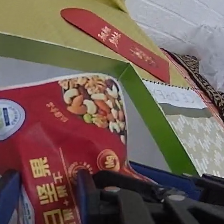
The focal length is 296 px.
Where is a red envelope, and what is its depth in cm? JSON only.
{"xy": [119, 43], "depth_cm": 51.8}
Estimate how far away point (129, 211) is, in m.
0.084
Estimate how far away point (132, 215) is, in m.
0.082
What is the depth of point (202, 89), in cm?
78.5
